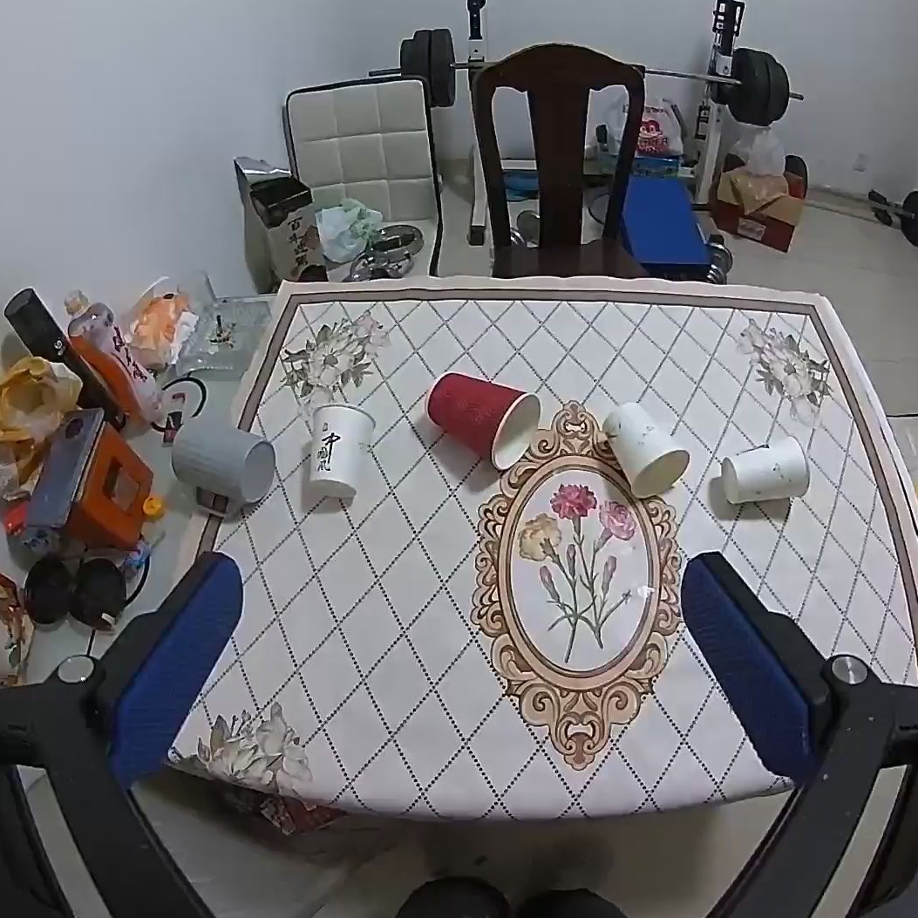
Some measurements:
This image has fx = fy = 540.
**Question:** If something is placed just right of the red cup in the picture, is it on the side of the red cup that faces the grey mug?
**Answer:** no

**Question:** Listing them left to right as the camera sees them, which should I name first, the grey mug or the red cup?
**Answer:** the grey mug

